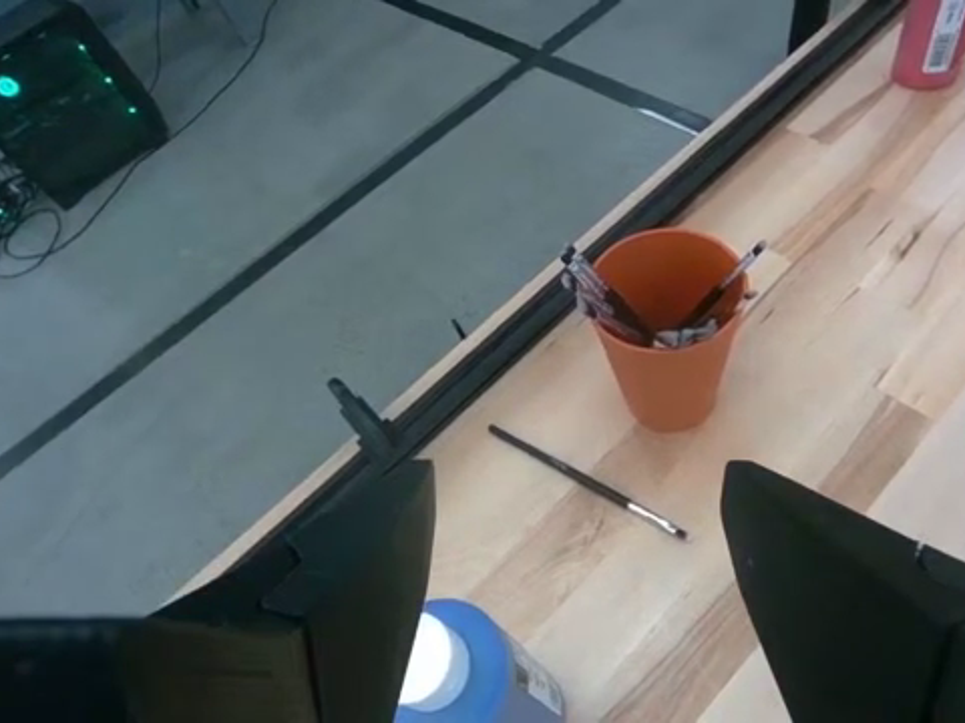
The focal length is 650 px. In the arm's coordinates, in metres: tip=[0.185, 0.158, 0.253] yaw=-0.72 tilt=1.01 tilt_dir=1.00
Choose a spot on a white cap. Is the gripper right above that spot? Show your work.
White cap: at (437, 673)
Where the gripper would land: below the picture
Error right in the picture ~ -0.063 m
Error up in the picture ~ -0.006 m (measured parallel to the ground, though from here the point appears above the landing spot)
Picture right, in the arm's axes = (cos(yaw), sin(yaw)) = (cos(-0.72), sin(-0.72)) = (0.752, -0.659)
Picture up, in the arm's axes = (-sin(yaw), cos(yaw)) = (0.659, 0.752)
Move = error right * picture right + error up * picture up = -0.063 * (0.752, -0.659) + (-0.006) * (0.659, 0.752) = (-0.051, 0.037) m
Goal = tip + move = (0.185, 0.158) + (-0.051, 0.037) = (0.134, 0.195) m
Length of the move = sqrt((-0.051)**2 + 0.037**2) = 0.063 m
Lined up (within 0.02 m)? 0.063 >= 0.02, so no
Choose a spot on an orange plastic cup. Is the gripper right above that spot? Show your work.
Orange plastic cup: at (664, 264)
Where the gripper would land: below the picture
Error right in the picture ~ 0.025 m
Error up in the picture ~ 0.214 m
Picture right, in the arm's axes = (cos(yaw), sin(yaw)) = (cos(-0.72), sin(-0.72)) = (0.752, -0.659)
Picture up, in the arm's axes = (-sin(yaw), cos(yaw)) = (0.659, 0.752)
Move = error right * picture right + error up * picture up = 0.025 * (0.752, -0.659) + 0.214 * (0.659, 0.752) = (0.160, 0.144) m
Goal = tip + move = (0.185, 0.158) + (0.160, 0.144) = (0.345, 0.302) m
Length of the move = sqrt(0.160**2 + 0.144**2) = 0.215 m
Lined up (within 0.02 m)? 0.215 >= 0.02, so no
